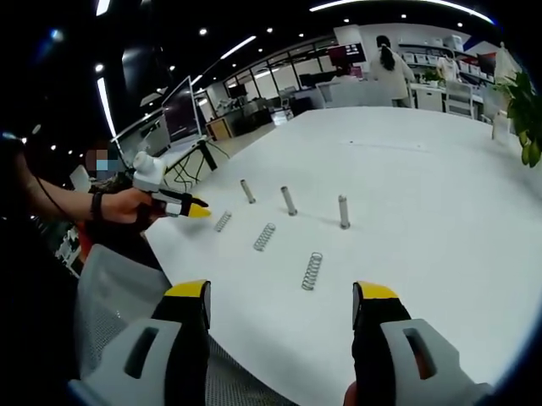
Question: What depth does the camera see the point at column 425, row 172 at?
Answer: 11.5 inches

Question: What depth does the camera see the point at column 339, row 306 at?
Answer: 7.0 inches

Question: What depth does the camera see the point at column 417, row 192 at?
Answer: 10.4 inches

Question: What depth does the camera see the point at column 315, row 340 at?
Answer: 6.1 inches

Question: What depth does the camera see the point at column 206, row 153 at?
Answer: 30.7 inches

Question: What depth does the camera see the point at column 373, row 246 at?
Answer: 8.8 inches

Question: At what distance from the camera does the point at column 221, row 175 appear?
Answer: 24.4 inches

